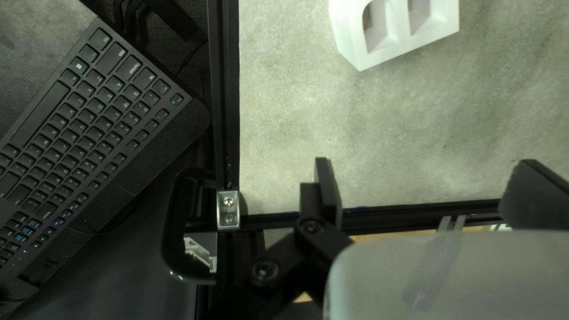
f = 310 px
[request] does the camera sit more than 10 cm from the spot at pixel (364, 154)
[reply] Yes.
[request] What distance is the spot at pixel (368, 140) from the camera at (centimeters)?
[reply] 27.3 cm.
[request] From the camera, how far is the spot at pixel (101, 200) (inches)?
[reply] 18.2 in.
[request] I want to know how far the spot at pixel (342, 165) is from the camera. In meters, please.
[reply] 0.285 m.
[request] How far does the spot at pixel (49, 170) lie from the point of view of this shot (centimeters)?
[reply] 41.5 cm.
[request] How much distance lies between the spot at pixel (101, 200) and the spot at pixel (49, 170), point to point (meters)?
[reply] 0.076 m.
